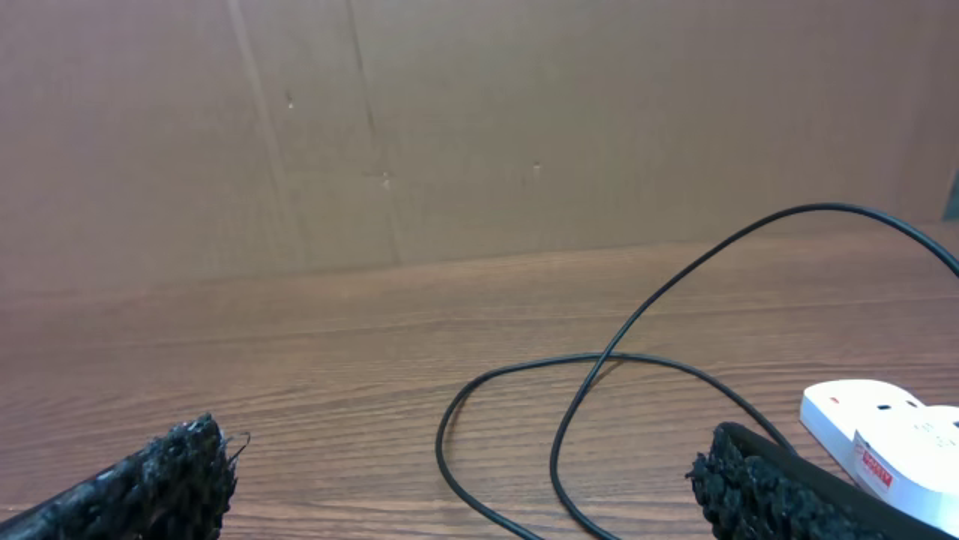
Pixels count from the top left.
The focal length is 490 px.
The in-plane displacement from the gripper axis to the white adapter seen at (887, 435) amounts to 0.21 meters right and 0.11 meters down.
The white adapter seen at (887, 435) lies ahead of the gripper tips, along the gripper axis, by 0.12 meters.
